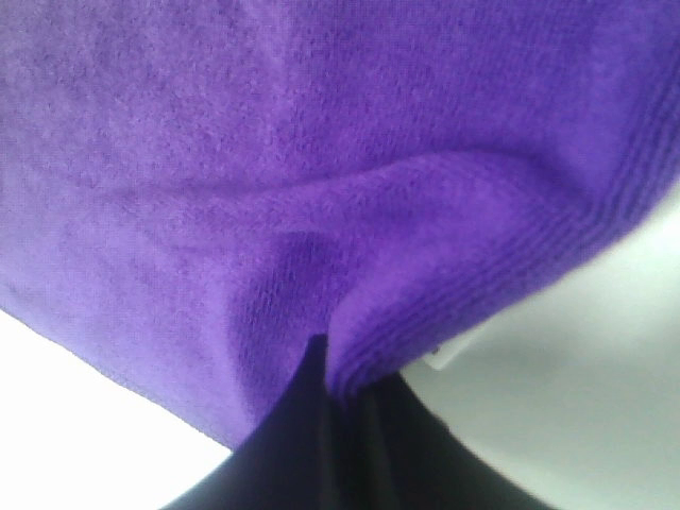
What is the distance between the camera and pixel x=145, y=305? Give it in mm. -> 153 millimetres
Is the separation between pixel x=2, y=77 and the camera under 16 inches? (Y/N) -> Y
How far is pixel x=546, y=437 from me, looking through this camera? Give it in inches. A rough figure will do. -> 4 inches
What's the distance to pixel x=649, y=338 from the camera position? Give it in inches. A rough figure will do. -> 3 inches
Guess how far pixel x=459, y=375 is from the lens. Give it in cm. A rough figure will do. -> 11 centimetres
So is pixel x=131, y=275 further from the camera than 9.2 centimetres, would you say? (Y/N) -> Y
